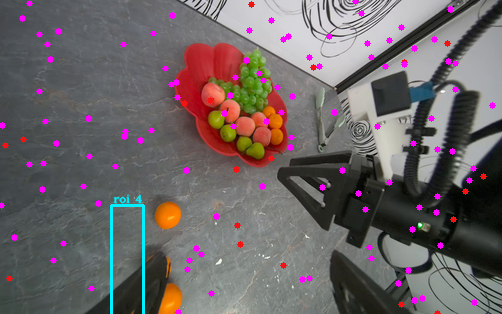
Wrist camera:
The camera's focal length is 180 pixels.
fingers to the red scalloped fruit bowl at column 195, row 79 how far Around 31.7 cm.
